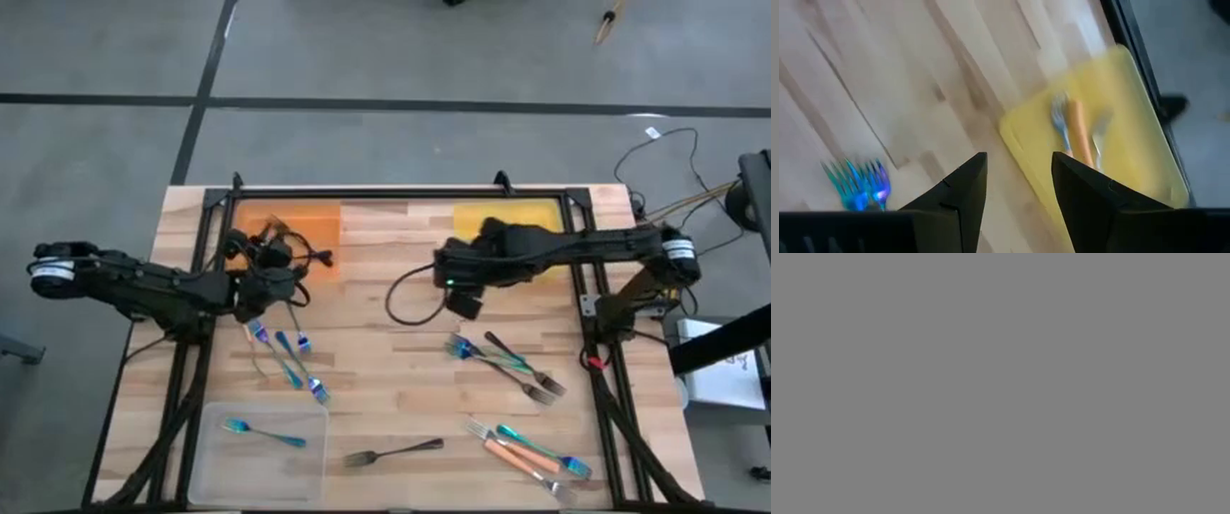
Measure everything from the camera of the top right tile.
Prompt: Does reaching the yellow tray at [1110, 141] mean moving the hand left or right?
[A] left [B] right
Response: B

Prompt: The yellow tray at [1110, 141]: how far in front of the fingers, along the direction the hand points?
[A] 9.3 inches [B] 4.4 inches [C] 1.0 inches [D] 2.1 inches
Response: A

